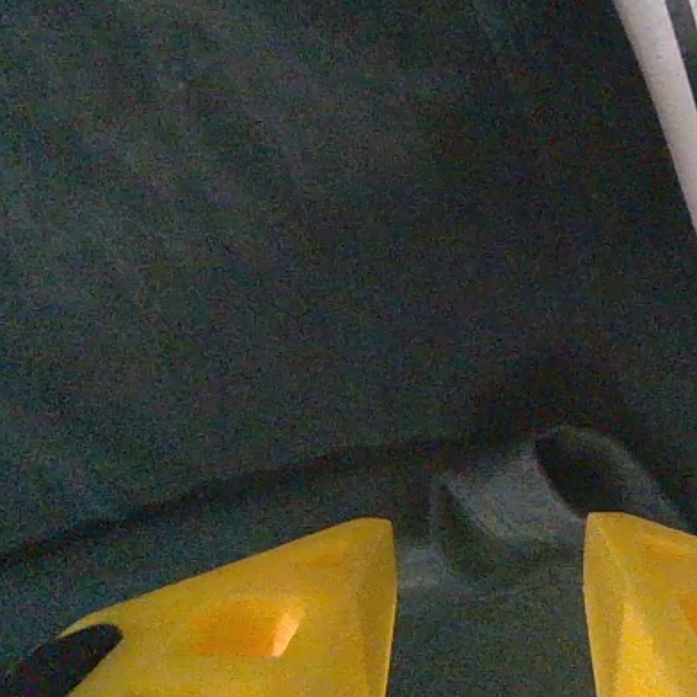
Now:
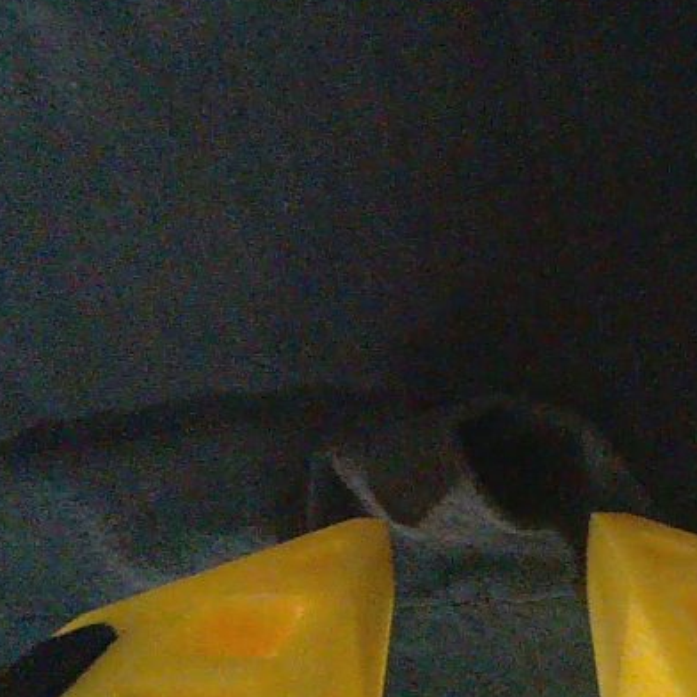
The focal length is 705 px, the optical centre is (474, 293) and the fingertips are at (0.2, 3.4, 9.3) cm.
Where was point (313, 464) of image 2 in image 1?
[433, 487]
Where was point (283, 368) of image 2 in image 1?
[392, 426]
